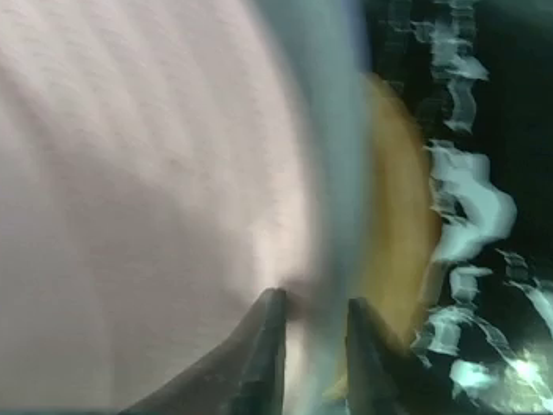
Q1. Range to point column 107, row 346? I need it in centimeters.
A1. Approximately 12.6 cm.

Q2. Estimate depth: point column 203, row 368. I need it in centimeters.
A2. Approximately 9.8 cm.

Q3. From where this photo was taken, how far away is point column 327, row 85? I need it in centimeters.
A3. Approximately 14.5 cm.

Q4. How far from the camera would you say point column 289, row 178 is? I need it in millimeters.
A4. Approximately 142 mm.

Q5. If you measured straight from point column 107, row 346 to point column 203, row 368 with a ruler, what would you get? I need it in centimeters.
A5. Approximately 3.5 cm.

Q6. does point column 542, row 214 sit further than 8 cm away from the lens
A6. Yes.

